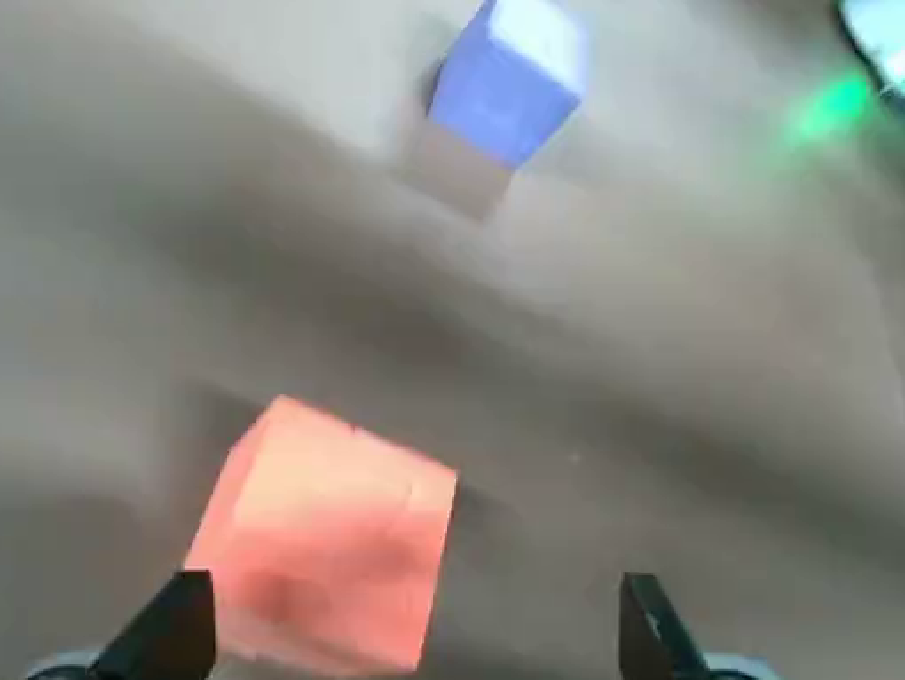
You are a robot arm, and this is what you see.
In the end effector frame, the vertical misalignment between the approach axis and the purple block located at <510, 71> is 0.167 m up.
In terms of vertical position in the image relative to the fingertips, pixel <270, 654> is further down.
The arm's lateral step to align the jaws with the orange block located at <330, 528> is 0.027 m to the left.
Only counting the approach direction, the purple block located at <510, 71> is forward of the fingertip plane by 0.200 m.
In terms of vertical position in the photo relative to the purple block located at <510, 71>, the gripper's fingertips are further down.
